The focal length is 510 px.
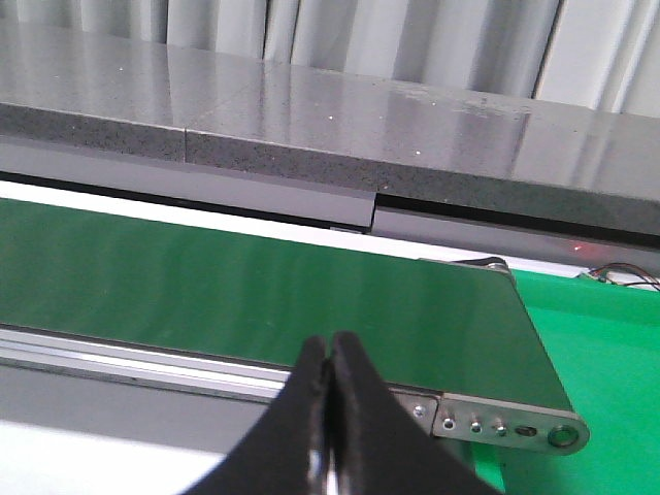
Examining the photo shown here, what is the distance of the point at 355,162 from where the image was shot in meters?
0.564

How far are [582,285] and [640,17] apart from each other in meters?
0.804

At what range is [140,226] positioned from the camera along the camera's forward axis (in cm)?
40.3

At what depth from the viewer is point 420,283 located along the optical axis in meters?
0.381

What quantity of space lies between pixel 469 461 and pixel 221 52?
101.9cm

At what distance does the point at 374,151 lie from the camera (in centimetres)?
59.0

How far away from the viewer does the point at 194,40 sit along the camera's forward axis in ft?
3.694

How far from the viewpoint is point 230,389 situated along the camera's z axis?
28.4cm

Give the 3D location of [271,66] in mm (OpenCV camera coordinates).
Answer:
(-109, -335, 1010)

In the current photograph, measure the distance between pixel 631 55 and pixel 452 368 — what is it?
3.370 ft

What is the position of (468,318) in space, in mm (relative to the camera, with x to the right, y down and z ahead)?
(97, 57, 349)

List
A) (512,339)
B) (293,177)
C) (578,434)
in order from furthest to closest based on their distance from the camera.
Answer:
(293,177) > (512,339) > (578,434)

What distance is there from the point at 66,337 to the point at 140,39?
3.156 feet

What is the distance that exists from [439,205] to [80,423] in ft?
1.407

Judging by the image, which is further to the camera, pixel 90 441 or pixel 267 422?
pixel 90 441

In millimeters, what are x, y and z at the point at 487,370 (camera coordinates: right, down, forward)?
(94, 79, 300)

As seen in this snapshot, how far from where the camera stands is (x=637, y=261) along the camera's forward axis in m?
0.601

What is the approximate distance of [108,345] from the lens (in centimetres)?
28.1

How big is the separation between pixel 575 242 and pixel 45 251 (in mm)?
545

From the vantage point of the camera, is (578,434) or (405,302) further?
(405,302)

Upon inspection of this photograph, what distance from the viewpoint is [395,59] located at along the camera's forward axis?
1.075 meters

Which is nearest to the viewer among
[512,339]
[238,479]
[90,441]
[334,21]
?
[238,479]

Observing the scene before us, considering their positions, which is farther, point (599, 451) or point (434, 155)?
point (434, 155)
